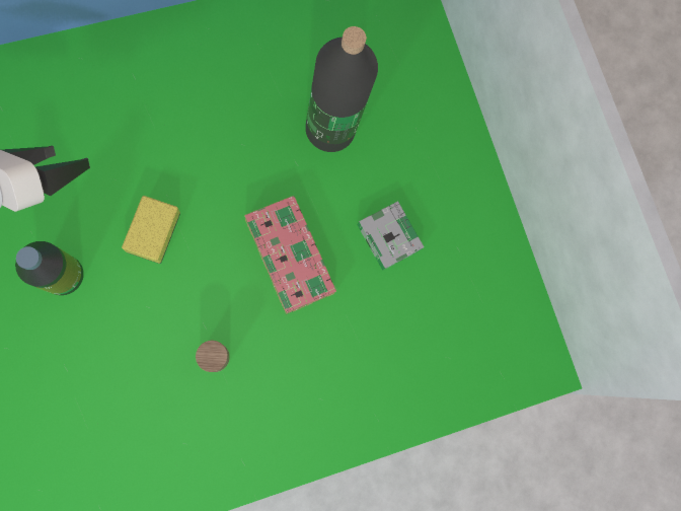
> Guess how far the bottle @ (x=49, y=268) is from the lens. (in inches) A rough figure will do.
36 in
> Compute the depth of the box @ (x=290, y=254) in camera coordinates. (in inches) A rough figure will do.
41 in
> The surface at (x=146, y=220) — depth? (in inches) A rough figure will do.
41 in
